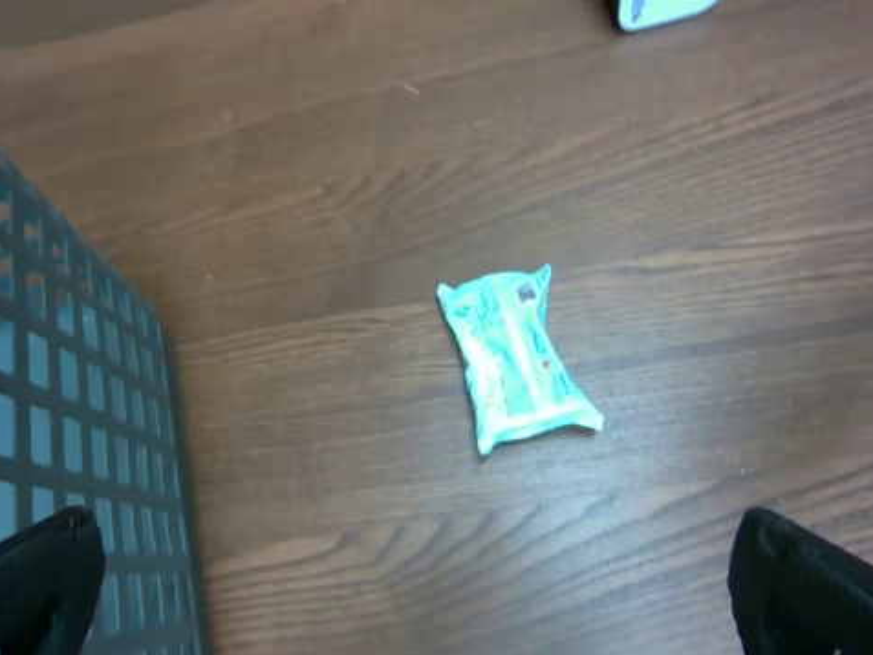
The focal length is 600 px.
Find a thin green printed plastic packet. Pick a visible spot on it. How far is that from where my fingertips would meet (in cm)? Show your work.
Where the fingertips would meet: at (401, 540), depth ≈ 9.5 cm
Thin green printed plastic packet: at (528, 399), depth ≈ 39.1 cm
Ahead = object depth - fingertip depth = 39.1 - 9.5 = 29.6 cm
Right of the fingertips ≈ 8.0 cm
Down from the fingertips ≈ 1.2 cm
Distance = √(ahead² + right² + down²) = √(29.6² + 8.0² + 1.2²) = 30.7 cm
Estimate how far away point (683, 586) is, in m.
0.365
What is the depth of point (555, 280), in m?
0.446
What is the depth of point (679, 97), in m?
0.483
